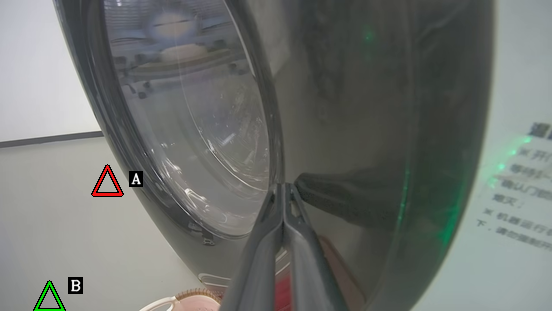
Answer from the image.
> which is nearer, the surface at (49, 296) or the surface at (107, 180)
The surface at (49, 296).
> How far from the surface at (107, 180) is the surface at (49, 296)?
47.1 cm.
